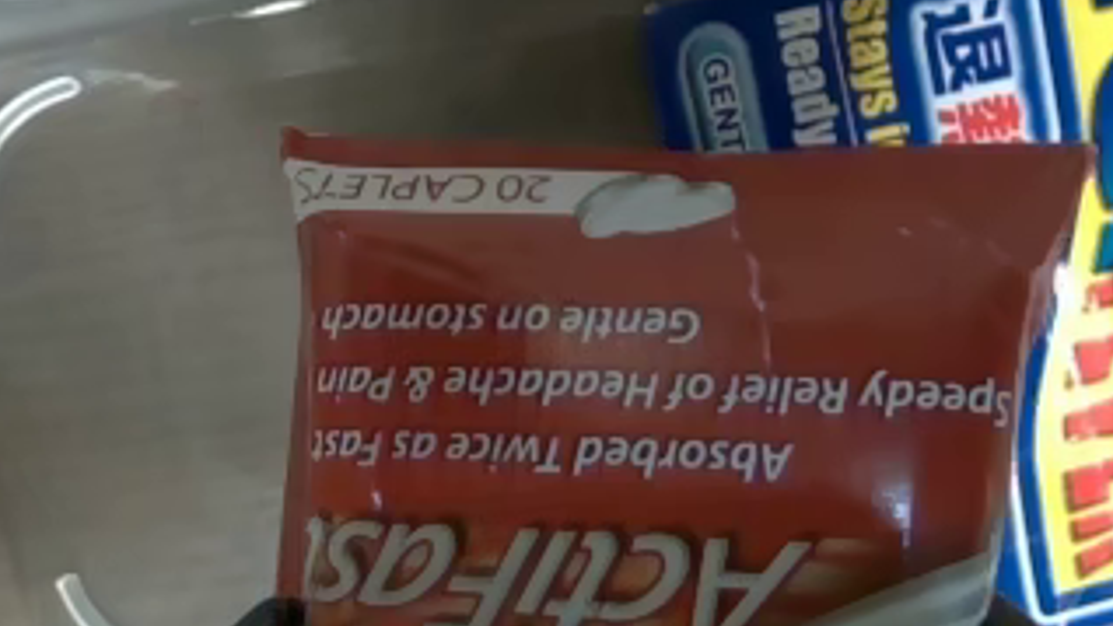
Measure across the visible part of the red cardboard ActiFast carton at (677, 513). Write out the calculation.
True span ≈ 5.2 cm
Endpoints: (286, 508), (1003, 518)
Span in the image = sqrt((1003 - 286)^2 + (518 - 508)^2) = 717 px
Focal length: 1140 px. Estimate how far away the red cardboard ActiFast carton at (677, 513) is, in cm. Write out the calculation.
Distance = focal length * true span / span in the image = 1140 * 5.2 / 717 = 8.3 cm
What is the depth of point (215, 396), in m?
0.178
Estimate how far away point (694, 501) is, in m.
0.081
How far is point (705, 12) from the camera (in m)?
0.137
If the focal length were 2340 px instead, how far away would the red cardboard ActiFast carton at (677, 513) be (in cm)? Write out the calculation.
Distance = focal length * true span / span in the image = 2340 * 5.2 / 717 = 17.0 cm
